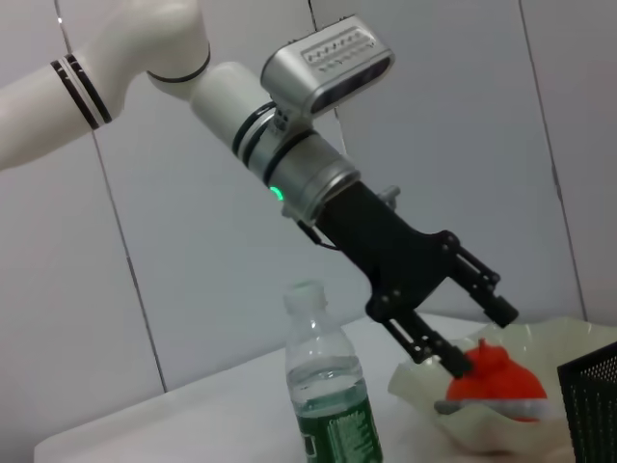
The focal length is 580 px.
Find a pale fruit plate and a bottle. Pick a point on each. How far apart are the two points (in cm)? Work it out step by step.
Pale fruit plate: pixel (543, 346), depth ~ 59.1 cm
Bottle: pixel (326, 385), depth ~ 43.7 cm
Gap in the image plane ~ 22.1 cm
Depth gap = 59.1 - 43.7 = 15.4 cm
Total distance = sqrt(gap in the image plane**2 + depth gap**2) = sqrt(22.1**2 + 15.4**2) = 26.9 cm
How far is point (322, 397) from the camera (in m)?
0.436
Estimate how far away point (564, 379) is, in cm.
34.9
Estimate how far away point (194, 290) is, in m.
0.892
